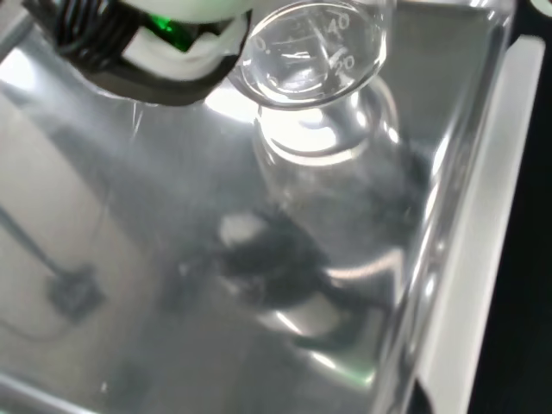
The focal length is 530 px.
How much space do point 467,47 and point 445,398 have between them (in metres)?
0.10

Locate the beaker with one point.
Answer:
(309, 60)

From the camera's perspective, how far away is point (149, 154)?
16.3cm

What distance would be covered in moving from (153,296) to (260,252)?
3.0cm

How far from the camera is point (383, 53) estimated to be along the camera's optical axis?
16.5 centimetres

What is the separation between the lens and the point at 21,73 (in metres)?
0.19

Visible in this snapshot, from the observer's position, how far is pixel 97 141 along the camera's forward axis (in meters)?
0.17

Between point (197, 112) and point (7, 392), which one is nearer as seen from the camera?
point (7, 392)

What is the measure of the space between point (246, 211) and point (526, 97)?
9.6 centimetres

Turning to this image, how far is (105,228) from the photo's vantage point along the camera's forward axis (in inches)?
5.99

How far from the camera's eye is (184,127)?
16.7 cm

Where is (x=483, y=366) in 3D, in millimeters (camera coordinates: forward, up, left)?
(177, -53, -68)

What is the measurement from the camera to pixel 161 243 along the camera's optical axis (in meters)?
0.15

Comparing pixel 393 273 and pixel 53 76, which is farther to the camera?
pixel 53 76

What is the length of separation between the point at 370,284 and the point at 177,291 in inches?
1.95

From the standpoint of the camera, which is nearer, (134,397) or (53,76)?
(134,397)

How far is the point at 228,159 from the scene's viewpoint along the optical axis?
156 millimetres

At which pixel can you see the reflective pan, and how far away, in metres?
[130,258], 0.145 metres

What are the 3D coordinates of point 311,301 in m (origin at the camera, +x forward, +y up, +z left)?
(0.130, -0.023, -0.008)
